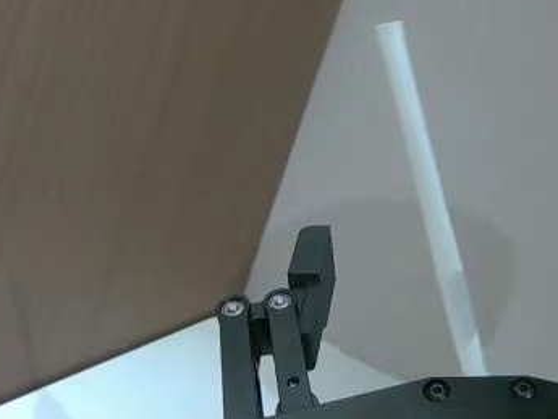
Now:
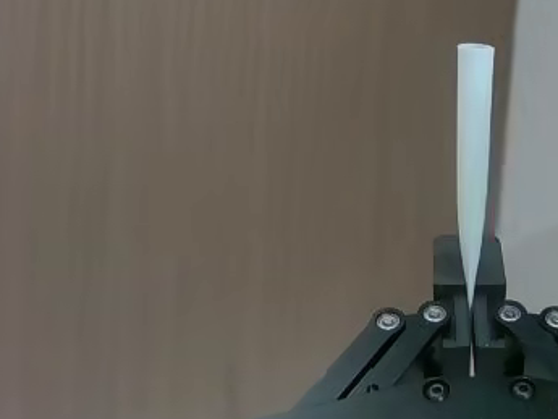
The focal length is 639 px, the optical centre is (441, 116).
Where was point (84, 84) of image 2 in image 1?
out of view
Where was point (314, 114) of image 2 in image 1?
[101, 19]
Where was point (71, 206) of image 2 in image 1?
out of view
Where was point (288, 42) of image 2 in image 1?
out of view
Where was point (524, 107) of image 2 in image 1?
[330, 82]
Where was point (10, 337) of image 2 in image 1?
out of view
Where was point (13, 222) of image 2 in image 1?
out of view
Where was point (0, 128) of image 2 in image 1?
out of view
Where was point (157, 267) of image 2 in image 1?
out of view
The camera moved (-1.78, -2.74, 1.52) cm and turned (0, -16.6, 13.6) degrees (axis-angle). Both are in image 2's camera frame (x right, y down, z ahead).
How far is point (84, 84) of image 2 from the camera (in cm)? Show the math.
Same point in image 1: out of view, so can't triangulate
Estimated depth: about 36.5 cm
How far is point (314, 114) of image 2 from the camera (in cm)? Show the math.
Same point in image 1: (101, 19)
Lens distortion: small
Corrected for the turn = (101, 19) rotated by (0, 16.6, -13.6) degrees = (299, 83)
Shift in y = 83 - 114 = -31 px
Pixels from centre = 83 - 116 = -33 px
Depth = (focal length * move down - pixels from centre * move ahead) / shift = (639 * (-2.74) - (-33) * 1.52) / (-31) = (-1750.86 - (-50.16)) / (-31) = -1700.7 / (-31) = 54.9 cm
